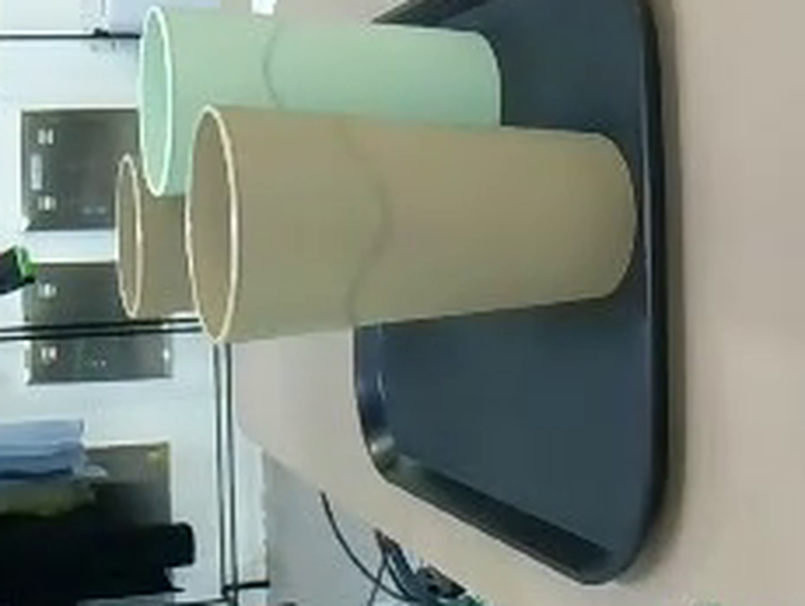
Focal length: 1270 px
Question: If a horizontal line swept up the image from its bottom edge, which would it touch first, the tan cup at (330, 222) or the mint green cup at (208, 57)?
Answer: The tan cup.

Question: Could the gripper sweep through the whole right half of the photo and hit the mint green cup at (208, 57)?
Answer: No.

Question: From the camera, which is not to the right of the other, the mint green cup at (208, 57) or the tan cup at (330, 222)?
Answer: The mint green cup.

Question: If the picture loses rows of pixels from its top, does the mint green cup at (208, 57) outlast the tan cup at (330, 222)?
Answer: No.

